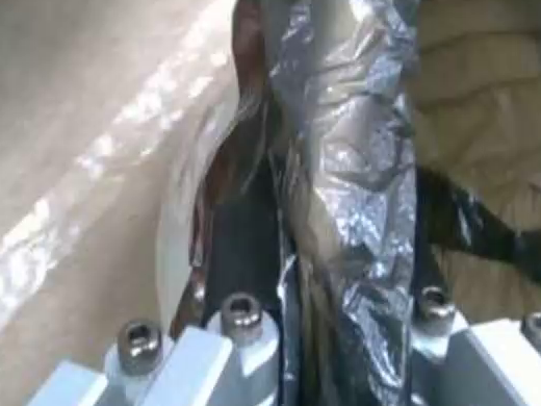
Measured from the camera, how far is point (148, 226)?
44.3cm

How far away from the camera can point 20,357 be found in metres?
0.364

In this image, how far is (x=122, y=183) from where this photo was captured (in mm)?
432

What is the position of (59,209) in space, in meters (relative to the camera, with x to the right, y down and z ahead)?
(-0.170, 0.004, 0.397)

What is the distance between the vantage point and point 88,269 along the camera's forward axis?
15.93 inches

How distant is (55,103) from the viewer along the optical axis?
0.405m

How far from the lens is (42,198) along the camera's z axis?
389 millimetres

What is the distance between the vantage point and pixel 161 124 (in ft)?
1.524

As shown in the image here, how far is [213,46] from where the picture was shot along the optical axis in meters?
0.517

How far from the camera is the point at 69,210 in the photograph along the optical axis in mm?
401

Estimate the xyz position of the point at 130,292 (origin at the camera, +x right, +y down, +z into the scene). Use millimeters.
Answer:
(-119, 56, 423)
